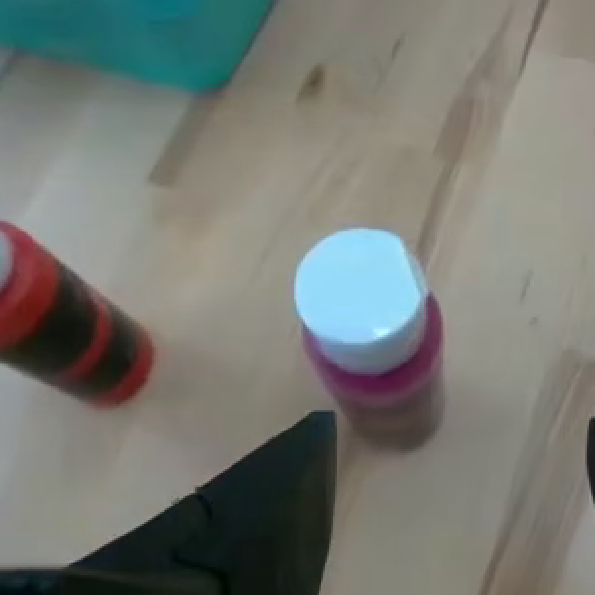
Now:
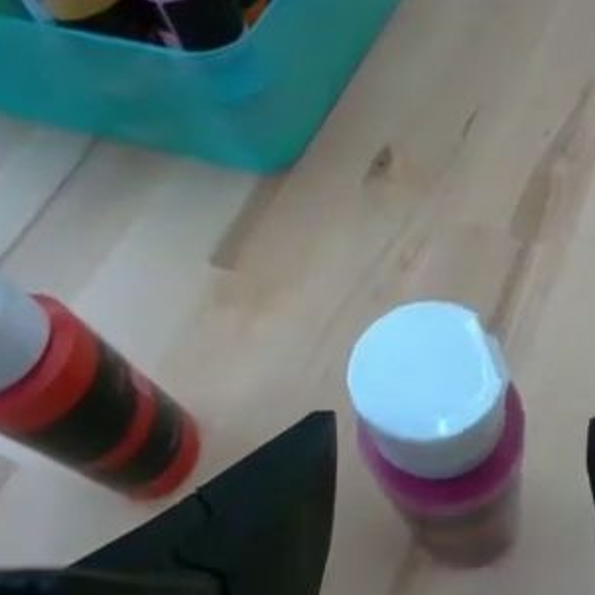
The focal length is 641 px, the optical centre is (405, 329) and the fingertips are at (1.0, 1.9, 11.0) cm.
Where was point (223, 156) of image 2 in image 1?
[155, 74]
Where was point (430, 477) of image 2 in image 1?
[364, 374]
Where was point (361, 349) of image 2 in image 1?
[305, 270]
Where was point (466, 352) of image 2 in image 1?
[395, 274]
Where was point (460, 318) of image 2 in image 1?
[389, 244]
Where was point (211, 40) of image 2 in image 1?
out of view
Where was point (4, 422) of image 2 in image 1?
out of view
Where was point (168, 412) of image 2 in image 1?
[124, 327]
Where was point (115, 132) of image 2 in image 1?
[37, 46]
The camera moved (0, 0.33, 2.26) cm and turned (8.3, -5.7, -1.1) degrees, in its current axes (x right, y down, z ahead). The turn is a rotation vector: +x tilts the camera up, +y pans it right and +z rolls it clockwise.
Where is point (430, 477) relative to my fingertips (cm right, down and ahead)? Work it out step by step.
Match in image 1: (364, 374)
Lens distortion: small
With the camera's turn undone = (364, 374) rotated by (-8.3, 5.7, 1.1) degrees = (426, 469)
Disparity in y = 469 - 477 = -8 px, too small to triangulate
Depth by eye ~ 11.7 cm
Right of the camera = (x - centre x) * depth / focal length = (430 - 405) * 11.7 / 641 = 0.5 cm
Down from the camera = (y - centre y) * depth / focal length = (477 - 329) * 11.7 / 641 = 2.7 cm
From the fingertips = (right, down, depth) - fingertips = (0.5, 2.7, 11.7) - (1.0, 1.9, 11.0) = (-0.5, 0.8, 0.7) cm
Is that point where the fingertips would close? maybe
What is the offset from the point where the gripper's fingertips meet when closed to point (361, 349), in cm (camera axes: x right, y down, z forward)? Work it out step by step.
Match in image 1: (305, 270)
Lens distortion: small
With the camera's turn undone = (305, 270) rotated by (-8.3, 5.7, 1.1) degrees = (370, 362)
Disparity in y = 362 - 349 = 13 px
Pixels from centre = 362 - 329 = 33 px
Depth = (focal length * move down - pixels from centre * move ahead) / disparity = (641 * 0.33 - 33 * 2.26) / 13 = (211.53 - 74.58) / 13 = 136.95 / 13 = 10.5 cm
Right of the camera = (x - centre x) * depth / focal length = (361 - 405) * 10.5 / 641 = -0.7 cm
Down from the camera = (y - centre y) * depth / focal length = (349 - 329) * 10.5 / 641 = 0.3 cm
From the fingertips = (right, down, depth) - fingertips = (-0.7, 0.3, 10.5) - (1.0, 1.9, 11.0) = (-1.7, -1.6, -0.5) cm
Is that point where the fingertips would close? maybe
